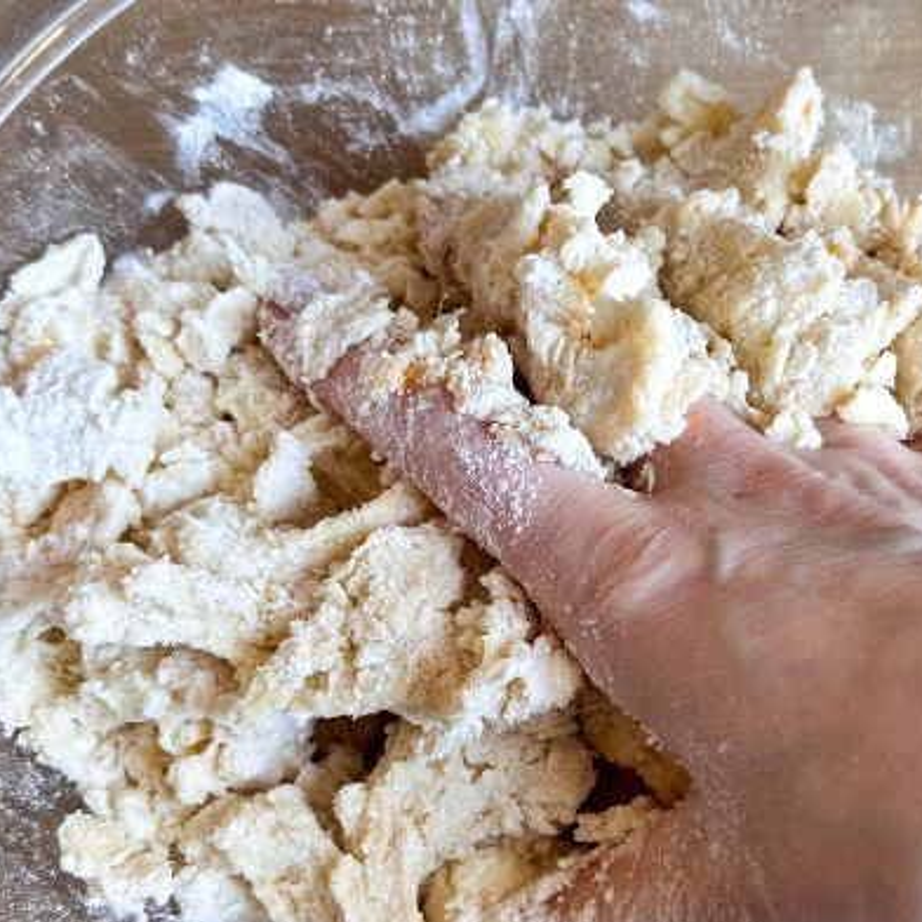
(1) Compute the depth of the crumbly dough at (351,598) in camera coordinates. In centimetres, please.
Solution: ~34.7 cm
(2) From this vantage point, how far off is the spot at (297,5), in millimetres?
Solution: ~396 mm
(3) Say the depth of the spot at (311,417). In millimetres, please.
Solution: ~373 mm
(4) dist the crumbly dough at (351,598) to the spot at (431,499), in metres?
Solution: ~0.022 m
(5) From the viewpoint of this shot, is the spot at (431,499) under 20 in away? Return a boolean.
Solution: true
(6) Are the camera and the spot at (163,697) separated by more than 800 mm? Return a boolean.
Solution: false
